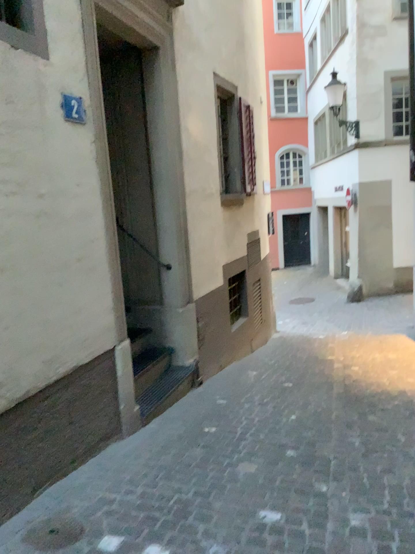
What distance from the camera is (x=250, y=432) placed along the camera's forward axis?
11.4 feet

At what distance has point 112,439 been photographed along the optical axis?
10.4 ft

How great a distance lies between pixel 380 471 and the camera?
286cm

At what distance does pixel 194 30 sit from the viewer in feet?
15.7

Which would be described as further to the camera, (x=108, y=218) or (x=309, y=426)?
(x=309, y=426)

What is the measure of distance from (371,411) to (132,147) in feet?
10.6

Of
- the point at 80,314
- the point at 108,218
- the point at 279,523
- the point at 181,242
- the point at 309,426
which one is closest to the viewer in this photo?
the point at 279,523

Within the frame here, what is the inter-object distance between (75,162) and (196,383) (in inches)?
106

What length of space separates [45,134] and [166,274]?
2.10 metres

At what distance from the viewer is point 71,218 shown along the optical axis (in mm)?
2811

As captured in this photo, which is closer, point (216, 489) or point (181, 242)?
point (216, 489)

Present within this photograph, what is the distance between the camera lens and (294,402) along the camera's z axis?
4.25 metres

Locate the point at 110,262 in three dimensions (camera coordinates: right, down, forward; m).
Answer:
(-0.69, -0.06, 3.28)

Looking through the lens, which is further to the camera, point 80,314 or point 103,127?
point 103,127

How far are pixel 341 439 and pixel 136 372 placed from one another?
1808mm

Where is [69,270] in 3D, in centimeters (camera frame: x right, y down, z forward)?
(-84, 0, 279)

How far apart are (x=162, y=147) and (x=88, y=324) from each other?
80.7 inches

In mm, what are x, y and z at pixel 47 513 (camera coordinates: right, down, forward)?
(-814, 1236, 2342)

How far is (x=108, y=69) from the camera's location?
14.1 feet

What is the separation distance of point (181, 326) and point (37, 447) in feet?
6.92

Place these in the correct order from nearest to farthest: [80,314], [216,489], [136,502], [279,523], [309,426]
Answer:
[279,523]
[136,502]
[216,489]
[80,314]
[309,426]

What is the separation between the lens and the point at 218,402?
416 cm

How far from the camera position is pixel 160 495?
2.53 m
